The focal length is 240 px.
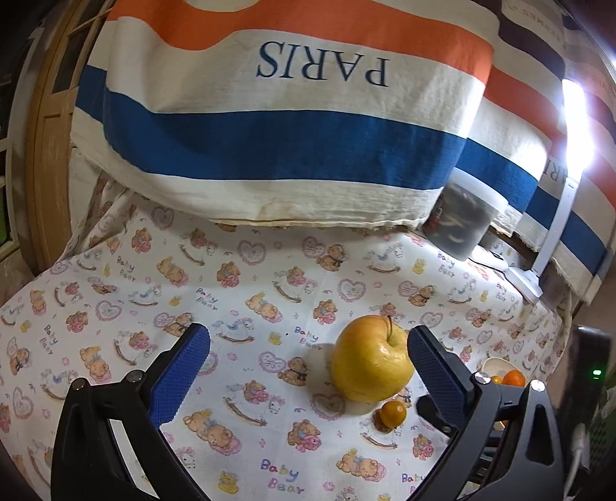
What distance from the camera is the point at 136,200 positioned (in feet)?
0.844

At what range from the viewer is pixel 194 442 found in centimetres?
12.4

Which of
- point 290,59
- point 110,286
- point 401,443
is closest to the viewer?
point 290,59

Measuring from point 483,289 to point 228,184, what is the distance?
1.153 ft

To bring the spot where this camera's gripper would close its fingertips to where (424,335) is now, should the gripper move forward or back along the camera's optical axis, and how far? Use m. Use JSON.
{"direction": "back", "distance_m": 0.037}

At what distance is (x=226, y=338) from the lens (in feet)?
0.757

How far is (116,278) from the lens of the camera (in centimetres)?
24.9

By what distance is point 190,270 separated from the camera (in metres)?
0.281

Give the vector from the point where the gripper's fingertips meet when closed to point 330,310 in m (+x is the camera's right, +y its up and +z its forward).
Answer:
(0.031, -0.034, 0.169)

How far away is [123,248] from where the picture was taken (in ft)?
0.833

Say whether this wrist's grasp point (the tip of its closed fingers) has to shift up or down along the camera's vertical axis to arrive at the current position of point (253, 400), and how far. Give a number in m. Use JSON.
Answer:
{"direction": "down", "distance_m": 0.093}

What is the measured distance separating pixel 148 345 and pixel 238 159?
7.84 inches

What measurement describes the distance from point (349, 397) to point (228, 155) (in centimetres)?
24.8

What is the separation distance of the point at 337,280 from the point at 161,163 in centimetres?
23.4

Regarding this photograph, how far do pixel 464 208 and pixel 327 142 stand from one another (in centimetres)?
19.4

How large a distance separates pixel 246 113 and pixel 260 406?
0.835 ft

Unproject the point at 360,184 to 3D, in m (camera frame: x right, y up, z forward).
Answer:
(0.049, 0.066, 0.205)

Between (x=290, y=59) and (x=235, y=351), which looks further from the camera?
(x=235, y=351)

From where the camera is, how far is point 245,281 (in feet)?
0.954

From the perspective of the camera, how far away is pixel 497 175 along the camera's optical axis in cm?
25.8

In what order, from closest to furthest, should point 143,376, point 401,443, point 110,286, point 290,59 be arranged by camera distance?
point 143,376, point 290,59, point 401,443, point 110,286

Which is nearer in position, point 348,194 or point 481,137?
point 348,194

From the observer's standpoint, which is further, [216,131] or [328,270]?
[328,270]

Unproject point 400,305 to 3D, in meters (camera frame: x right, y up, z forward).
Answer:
(0.125, -0.064, 0.295)

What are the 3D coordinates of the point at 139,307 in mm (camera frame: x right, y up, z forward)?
(-201, -61, 229)

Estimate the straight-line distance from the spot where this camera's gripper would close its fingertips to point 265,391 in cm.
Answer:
11.6

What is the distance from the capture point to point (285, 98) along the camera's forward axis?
169 mm
